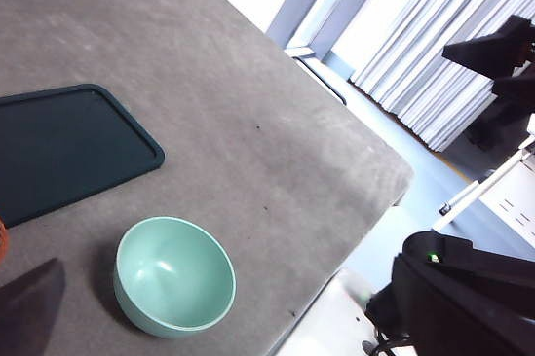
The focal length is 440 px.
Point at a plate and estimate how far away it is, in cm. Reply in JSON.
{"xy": [37, 153], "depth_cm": 49.6}
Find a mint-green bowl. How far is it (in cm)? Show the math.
Pixel: (175, 276)
Endpoints: (113, 277), (235, 277)
Apparent size = 235 - 113 = 122 px
True size ≈ 12.1 cm
Depth = focal length * true size / apparent size = 440 * 12.1 / 122 = 43.6 cm
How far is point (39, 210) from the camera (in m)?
0.44
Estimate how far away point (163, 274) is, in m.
0.46
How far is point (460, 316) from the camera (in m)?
0.09
